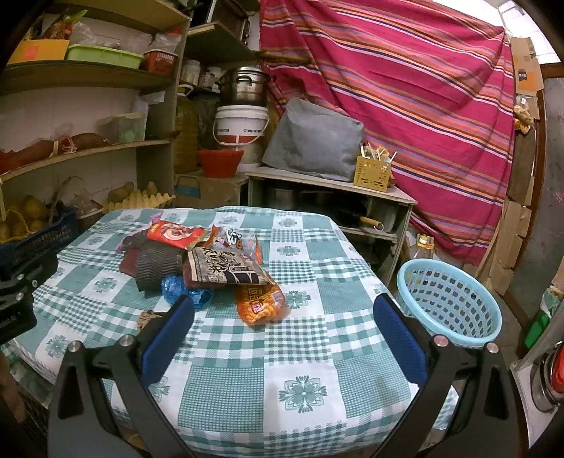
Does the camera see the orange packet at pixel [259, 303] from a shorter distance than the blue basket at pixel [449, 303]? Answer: yes
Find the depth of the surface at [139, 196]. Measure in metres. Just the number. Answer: 0.873
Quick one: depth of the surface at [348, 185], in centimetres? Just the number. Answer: 87.6
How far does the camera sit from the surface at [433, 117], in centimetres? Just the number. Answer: 94.1
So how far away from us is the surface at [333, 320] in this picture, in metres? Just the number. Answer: 0.274
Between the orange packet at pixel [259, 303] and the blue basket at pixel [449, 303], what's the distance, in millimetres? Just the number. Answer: 453
